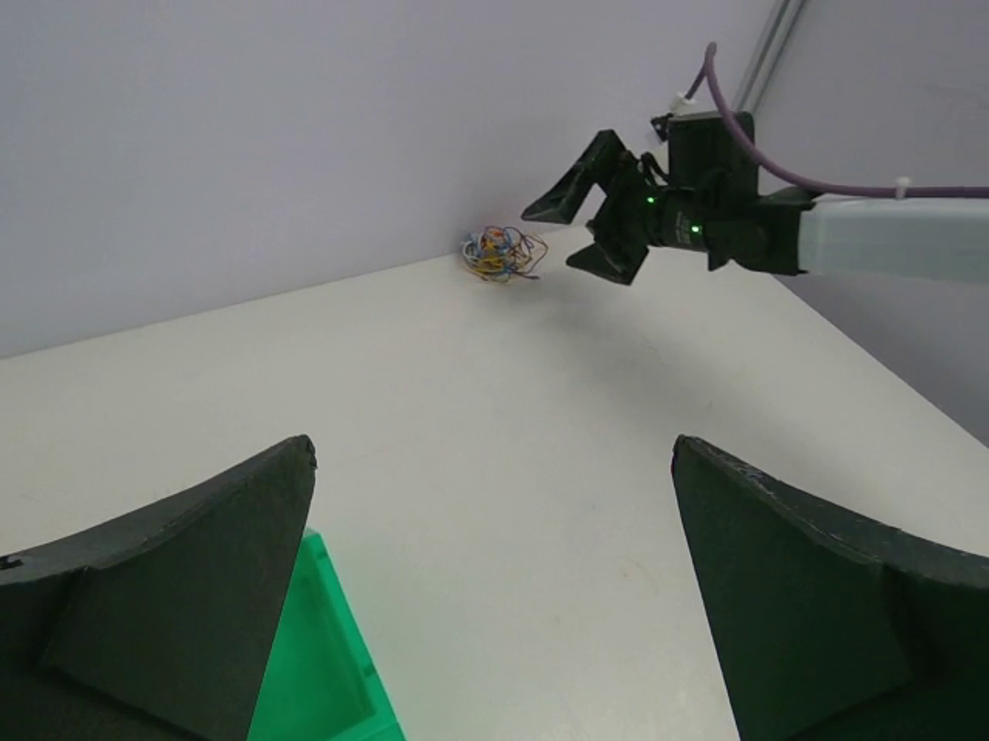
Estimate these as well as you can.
1. the green plastic compartment tray at x=320, y=687 less than 70 centimetres from the end effector fingertips
Yes or no?
Yes
